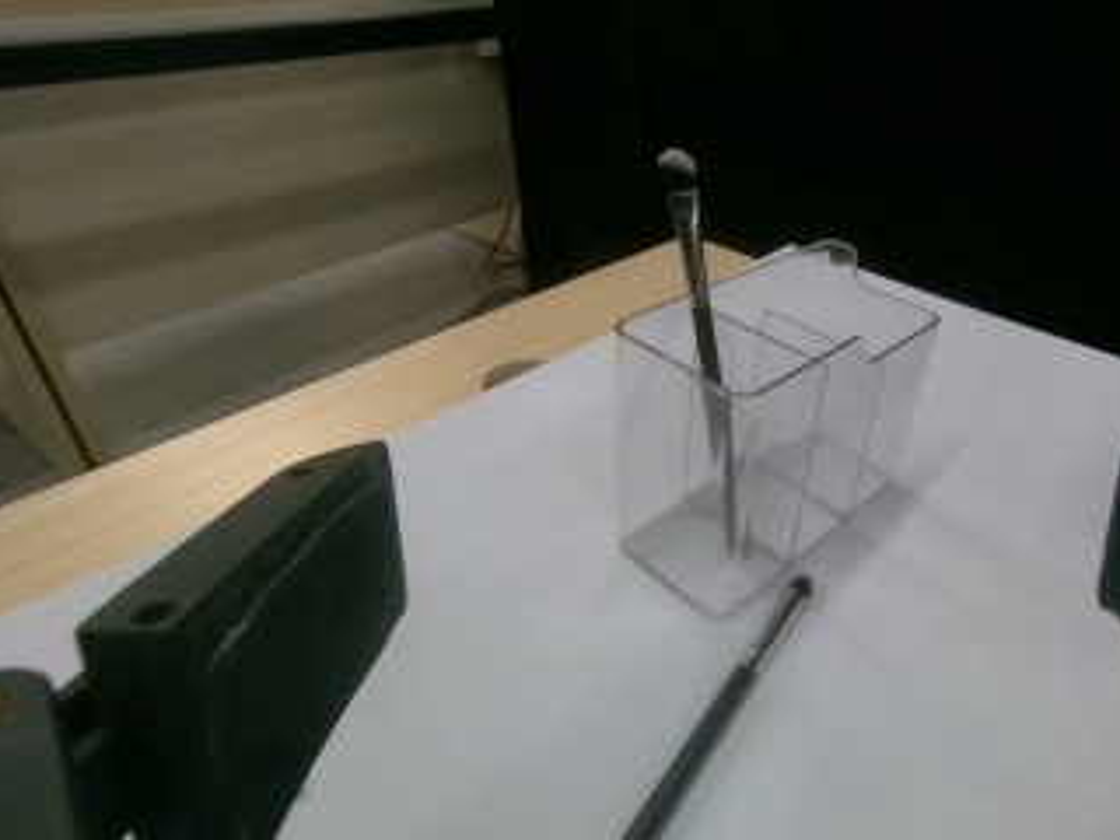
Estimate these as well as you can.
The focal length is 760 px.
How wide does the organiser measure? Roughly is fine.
15 cm.
